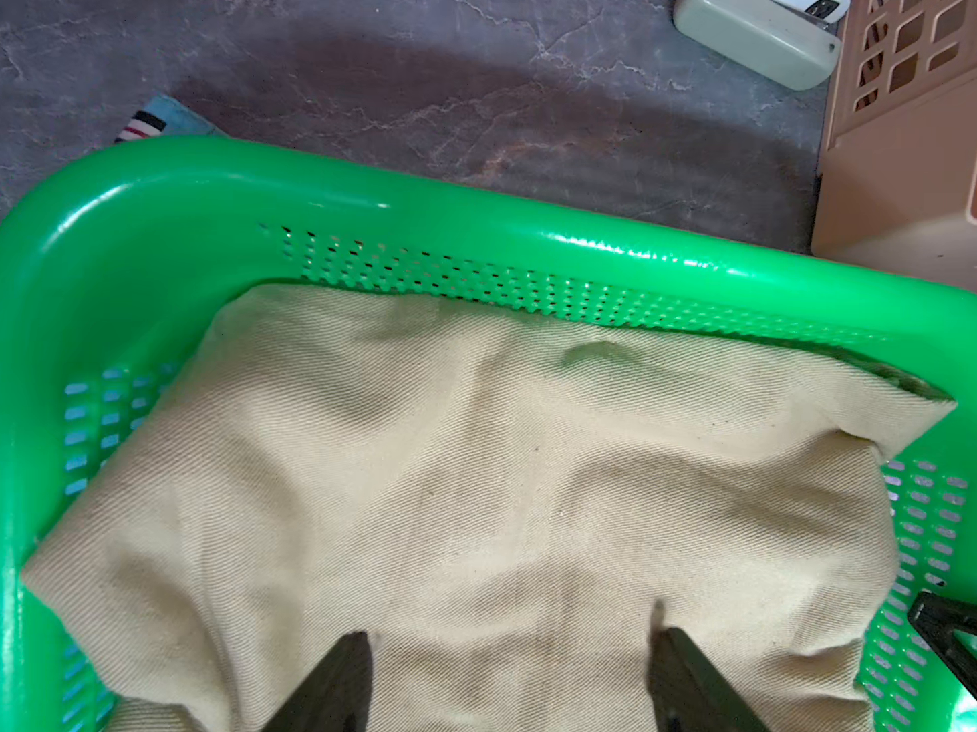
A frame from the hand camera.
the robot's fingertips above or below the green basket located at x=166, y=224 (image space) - Below.
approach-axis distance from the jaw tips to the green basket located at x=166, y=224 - 8.7 centimeters.
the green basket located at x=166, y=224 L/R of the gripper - Left.
